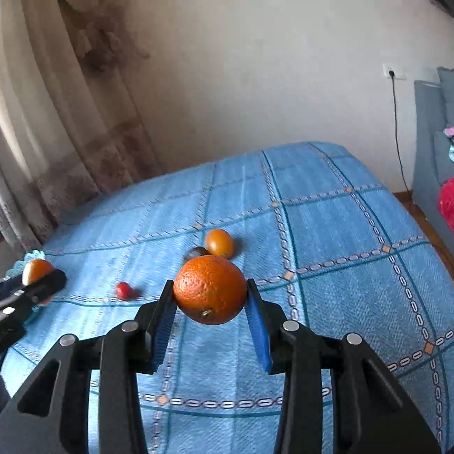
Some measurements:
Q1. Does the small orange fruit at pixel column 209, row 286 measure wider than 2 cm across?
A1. yes

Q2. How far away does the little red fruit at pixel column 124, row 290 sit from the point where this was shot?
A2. approx. 26 cm

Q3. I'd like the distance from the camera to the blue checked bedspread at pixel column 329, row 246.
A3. approx. 22 cm

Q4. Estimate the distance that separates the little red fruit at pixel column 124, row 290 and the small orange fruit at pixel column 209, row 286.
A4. approx. 20 cm

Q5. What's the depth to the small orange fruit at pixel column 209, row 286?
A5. approx. 10 cm

